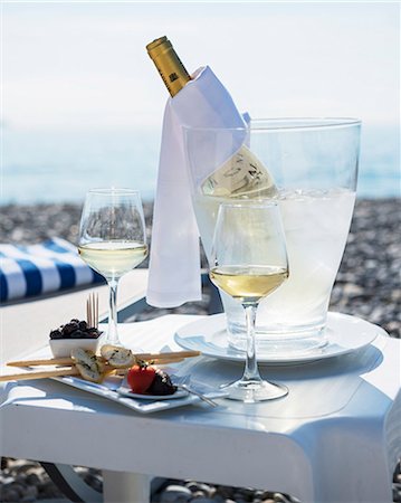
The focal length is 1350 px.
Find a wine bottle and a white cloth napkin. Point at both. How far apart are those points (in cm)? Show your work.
Wine bottle: pixel (240, 163), depth ≈ 142.3 cm
White cloth napkin: pixel (178, 190), depth ≈ 152.3 cm
Difference across the image ≈ 7.2 cm
Depth difference = 152.3 − 142.3 = 10.0 cm
Distance = √(difference across the image² + depth difference²) = √(7.2² + 10.0²) = 12.3 cm
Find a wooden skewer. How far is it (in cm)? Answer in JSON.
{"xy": [141, 356], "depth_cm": 144.5}
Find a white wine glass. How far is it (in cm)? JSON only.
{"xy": [249, 277], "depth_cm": 129.3}
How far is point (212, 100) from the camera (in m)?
1.465
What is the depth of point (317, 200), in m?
1.442
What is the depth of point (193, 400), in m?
1.311
